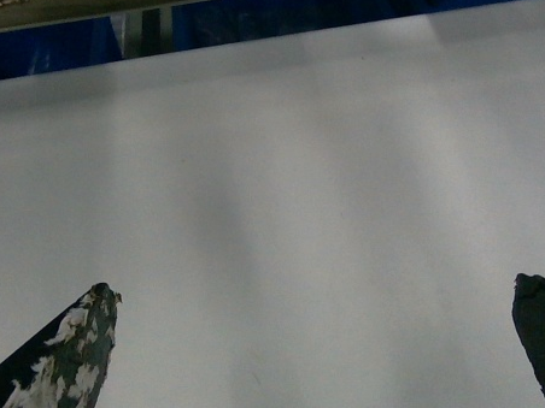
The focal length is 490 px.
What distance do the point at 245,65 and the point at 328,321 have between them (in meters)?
0.205

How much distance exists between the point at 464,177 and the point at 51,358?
303 millimetres

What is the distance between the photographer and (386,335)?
0.926 feet

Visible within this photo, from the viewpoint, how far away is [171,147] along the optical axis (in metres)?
0.344

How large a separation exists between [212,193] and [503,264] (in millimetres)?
190

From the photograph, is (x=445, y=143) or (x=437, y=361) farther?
(x=445, y=143)

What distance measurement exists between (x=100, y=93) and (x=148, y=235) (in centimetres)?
12.7

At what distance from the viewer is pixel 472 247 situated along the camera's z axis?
0.305 meters

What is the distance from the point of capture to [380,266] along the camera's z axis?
301 millimetres

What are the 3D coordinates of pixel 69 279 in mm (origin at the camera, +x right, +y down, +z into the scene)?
(-127, 47, 305)

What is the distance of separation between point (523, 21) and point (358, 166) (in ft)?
0.654

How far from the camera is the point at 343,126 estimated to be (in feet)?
1.139

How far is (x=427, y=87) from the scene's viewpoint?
0.360m

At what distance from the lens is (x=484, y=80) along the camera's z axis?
36.3cm

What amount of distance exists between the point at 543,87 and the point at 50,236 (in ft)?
1.206

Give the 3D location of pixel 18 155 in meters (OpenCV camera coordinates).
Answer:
(-0.181, -0.035, 0.346)

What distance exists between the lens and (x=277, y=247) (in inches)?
12.15

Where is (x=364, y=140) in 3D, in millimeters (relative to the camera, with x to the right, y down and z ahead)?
(65, -46, 342)

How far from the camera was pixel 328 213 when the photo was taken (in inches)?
12.52

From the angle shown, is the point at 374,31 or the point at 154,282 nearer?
the point at 154,282

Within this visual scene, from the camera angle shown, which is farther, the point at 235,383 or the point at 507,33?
the point at 507,33
